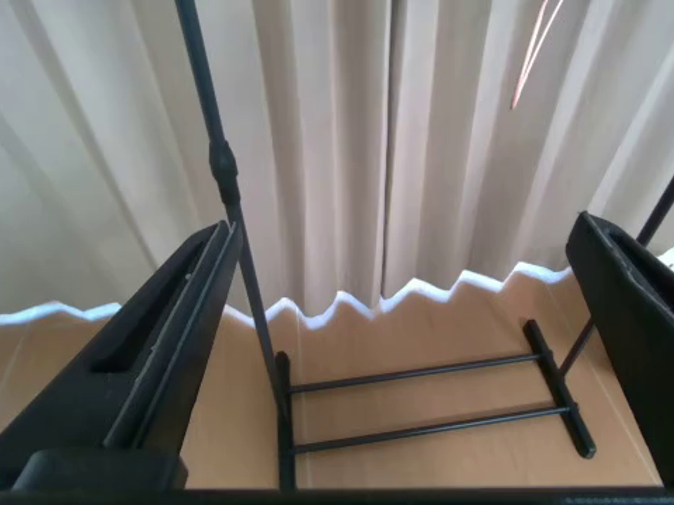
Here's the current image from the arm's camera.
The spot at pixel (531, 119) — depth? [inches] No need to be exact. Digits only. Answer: 42
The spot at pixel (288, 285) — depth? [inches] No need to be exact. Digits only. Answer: 55
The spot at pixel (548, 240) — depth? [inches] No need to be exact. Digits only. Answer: 56
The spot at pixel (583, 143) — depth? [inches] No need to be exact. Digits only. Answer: 46
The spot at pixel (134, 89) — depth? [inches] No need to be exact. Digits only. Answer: 37
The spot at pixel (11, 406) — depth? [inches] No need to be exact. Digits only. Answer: 51
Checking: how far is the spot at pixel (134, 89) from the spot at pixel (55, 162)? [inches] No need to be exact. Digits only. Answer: 11
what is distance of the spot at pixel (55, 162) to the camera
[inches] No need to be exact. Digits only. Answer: 41
